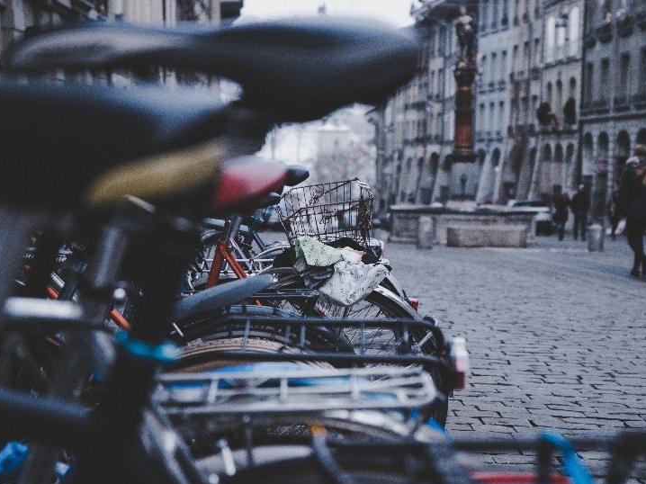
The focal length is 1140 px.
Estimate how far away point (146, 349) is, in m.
1.564
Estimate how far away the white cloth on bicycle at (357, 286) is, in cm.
472.3
